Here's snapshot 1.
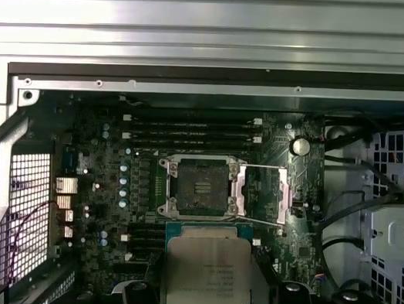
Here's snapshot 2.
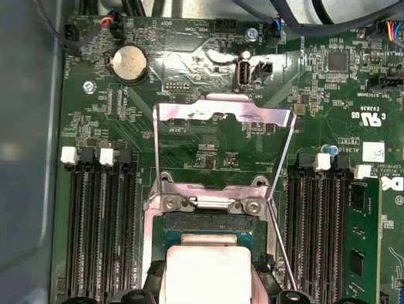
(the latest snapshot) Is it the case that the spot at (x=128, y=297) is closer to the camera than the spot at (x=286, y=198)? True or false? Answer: true
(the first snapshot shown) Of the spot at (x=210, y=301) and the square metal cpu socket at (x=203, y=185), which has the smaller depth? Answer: the spot at (x=210, y=301)
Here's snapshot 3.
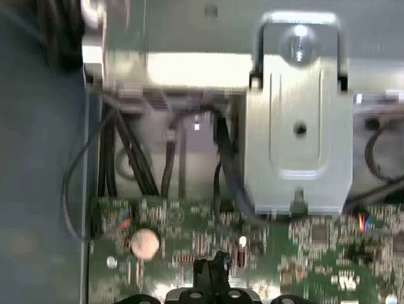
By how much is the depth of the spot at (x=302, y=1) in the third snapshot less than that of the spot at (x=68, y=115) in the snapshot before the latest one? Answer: 0.039 meters
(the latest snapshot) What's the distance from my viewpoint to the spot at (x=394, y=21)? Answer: approx. 0.140 meters
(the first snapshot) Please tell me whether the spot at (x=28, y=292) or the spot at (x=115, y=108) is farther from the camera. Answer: the spot at (x=115, y=108)
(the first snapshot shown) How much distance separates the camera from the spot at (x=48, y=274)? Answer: approx. 0.304 meters
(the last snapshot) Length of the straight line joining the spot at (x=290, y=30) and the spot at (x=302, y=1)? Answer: approx. 0.015 meters
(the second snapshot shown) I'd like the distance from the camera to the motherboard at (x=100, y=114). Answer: approx. 0.177 meters
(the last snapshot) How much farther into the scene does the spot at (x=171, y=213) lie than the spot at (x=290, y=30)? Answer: approx. 0.080 meters
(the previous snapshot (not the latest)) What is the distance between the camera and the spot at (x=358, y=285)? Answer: approx. 0.162 meters
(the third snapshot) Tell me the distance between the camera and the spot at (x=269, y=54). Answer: approx. 0.136 meters
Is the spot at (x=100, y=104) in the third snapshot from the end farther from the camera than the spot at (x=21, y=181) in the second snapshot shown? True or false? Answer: true
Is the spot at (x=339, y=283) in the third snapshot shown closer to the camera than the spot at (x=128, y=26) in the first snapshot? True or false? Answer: true
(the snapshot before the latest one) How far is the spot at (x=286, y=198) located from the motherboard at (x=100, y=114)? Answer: approx. 0.119 meters
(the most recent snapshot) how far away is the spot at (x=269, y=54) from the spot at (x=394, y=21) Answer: approx. 0.060 meters
